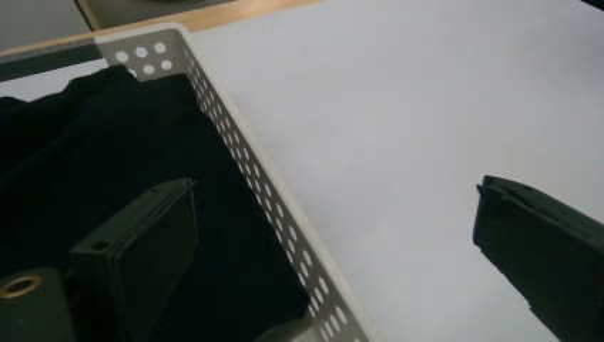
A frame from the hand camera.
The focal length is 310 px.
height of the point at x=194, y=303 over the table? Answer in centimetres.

3.5 centimetres

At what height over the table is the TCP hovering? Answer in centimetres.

12.3 centimetres

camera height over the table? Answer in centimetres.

21.9 centimetres

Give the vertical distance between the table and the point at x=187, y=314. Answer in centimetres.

3.4 centimetres

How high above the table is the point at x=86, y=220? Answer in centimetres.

3.6 centimetres

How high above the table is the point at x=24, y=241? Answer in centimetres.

3.4 centimetres

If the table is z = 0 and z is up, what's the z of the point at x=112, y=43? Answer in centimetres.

8.0 centimetres

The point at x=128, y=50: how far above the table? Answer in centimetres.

7.2 centimetres

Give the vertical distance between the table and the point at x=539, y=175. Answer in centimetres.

0.0 centimetres

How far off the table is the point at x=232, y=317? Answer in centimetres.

2.9 centimetres

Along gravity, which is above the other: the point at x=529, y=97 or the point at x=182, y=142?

the point at x=182, y=142

